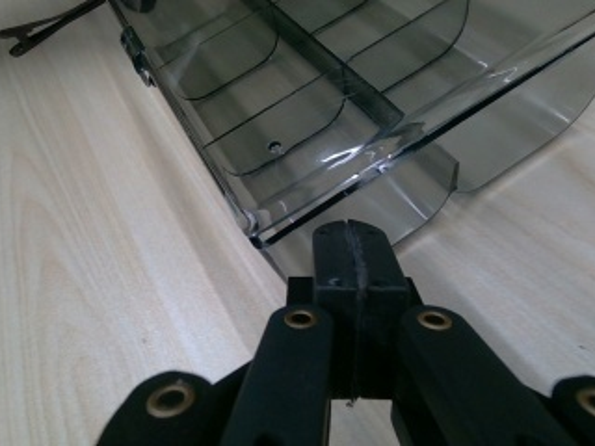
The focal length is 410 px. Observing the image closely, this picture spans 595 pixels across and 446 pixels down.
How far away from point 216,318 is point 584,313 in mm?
113

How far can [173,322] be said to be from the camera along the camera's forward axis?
0.471 feet

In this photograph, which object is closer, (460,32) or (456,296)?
(456,296)

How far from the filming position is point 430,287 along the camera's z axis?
12.7 cm

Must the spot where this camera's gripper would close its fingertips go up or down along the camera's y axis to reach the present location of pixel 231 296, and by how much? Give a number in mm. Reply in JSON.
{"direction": "down", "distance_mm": 19}

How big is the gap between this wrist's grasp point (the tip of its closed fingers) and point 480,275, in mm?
49

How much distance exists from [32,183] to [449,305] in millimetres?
200

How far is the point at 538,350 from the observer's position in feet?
0.36

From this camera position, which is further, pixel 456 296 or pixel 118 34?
pixel 118 34

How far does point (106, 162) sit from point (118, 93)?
1.95 inches

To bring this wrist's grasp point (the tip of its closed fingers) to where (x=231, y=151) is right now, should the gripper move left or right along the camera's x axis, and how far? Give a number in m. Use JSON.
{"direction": "left", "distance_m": 0.039}

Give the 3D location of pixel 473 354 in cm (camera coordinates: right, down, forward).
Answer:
(2.6, 1.9, 5.9)

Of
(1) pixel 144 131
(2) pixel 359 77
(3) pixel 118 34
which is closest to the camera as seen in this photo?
(2) pixel 359 77

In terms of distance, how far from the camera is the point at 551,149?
140mm

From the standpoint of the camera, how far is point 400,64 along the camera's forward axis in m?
0.17

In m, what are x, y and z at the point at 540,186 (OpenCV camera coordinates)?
(0.082, -0.012, 0.134)

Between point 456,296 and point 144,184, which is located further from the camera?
point 144,184

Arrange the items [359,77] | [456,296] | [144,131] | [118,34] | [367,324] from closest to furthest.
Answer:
[367,324], [456,296], [359,77], [144,131], [118,34]

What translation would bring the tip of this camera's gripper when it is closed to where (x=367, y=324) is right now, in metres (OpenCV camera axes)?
(0.002, 0.012, -0.038)

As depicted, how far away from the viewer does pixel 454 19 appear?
0.18 metres

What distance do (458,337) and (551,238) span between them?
8.3 centimetres

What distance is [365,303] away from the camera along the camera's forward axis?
74 mm

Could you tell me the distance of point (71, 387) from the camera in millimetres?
141

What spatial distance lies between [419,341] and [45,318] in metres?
0.15

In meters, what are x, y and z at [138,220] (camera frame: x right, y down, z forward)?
(-0.067, -0.001, 0.172)

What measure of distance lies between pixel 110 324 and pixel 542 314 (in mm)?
144

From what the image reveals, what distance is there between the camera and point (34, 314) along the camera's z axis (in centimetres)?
16.1
